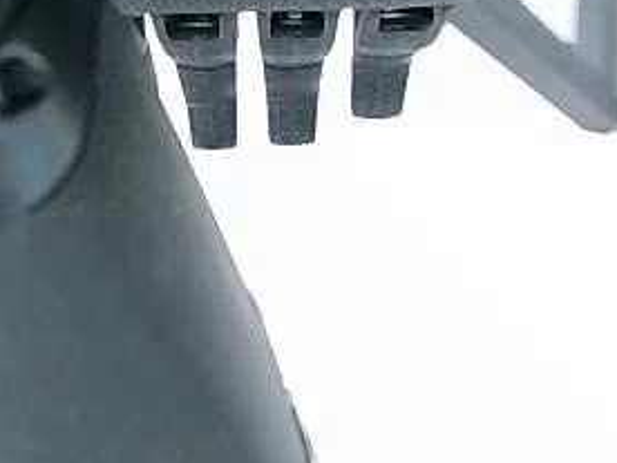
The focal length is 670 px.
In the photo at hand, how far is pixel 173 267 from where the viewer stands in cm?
6.4

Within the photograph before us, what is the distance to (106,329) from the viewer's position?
0.195 ft

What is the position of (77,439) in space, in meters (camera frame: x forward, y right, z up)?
(0.063, -0.022, -0.020)

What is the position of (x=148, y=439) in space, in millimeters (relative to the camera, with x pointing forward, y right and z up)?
(68, -16, -21)

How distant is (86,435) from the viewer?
64mm

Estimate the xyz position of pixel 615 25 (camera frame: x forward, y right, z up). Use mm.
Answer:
(536, 225, 155)

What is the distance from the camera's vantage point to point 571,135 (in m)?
0.546

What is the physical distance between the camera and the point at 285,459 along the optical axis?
82mm

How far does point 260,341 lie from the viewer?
0.080 meters

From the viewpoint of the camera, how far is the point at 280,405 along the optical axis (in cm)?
8.3

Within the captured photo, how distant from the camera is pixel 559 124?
553mm

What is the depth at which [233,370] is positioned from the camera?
0.240 ft
